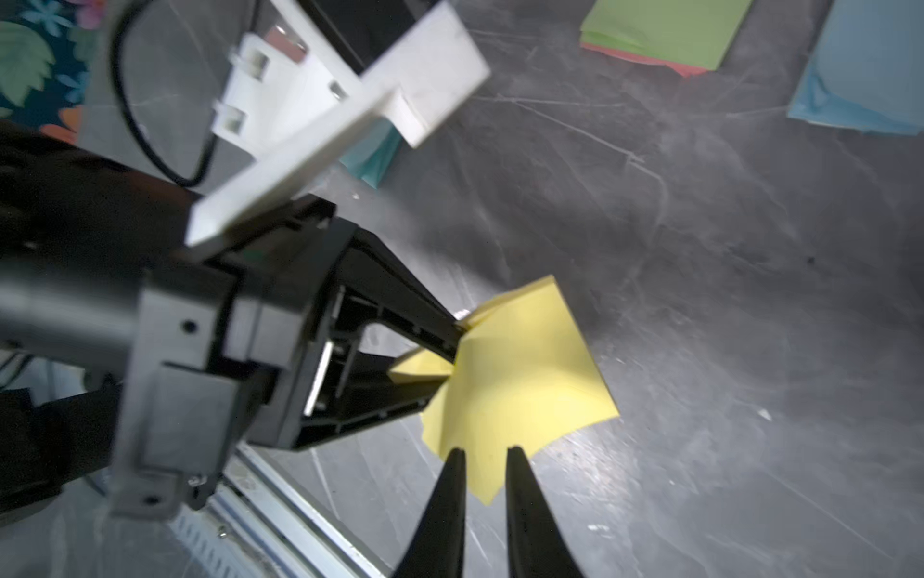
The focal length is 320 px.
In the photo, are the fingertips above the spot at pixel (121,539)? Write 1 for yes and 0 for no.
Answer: 1.
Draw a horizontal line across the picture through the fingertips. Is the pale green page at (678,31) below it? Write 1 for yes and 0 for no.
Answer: 0.
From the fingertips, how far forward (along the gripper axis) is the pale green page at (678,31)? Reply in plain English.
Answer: Along the gripper's pointing direction, the pale green page at (678,31) lies ahead of the fingertips by 14.8 centimeters.
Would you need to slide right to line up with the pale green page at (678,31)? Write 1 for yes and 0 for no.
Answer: 1
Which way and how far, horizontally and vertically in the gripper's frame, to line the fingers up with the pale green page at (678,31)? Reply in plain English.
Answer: In gripper coordinates, pointing the fingers straight at the pale green page at (678,31) calls for a shift of 10.5 centimeters right and 12.2 centimeters up.
